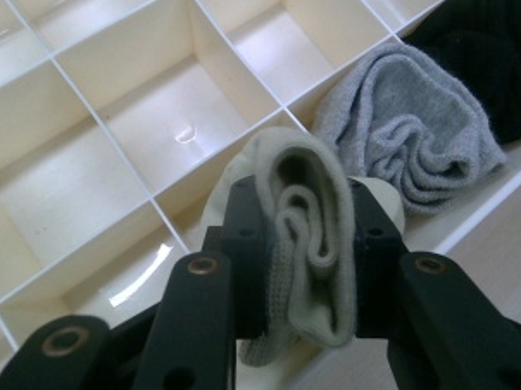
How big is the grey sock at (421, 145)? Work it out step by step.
Actual size ~ 5.4 cm
Opposite edges: (349, 73), (465, 189)
Size in pixels = sqrt((465 - 349)**2 + (189 - 73)**2) = 164 px
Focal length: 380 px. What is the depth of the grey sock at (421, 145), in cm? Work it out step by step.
Depth = focal length * actual size / size in pixels = 380 * 5.4 / 164 = 12.5 cm
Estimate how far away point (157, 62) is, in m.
0.18
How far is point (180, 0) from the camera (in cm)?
15.0
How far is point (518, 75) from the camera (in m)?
0.13
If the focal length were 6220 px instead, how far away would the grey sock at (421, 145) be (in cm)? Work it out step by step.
Depth = focal length * actual size / size in pixels = 6220 * 5.4 / 164 = 204.8 cm
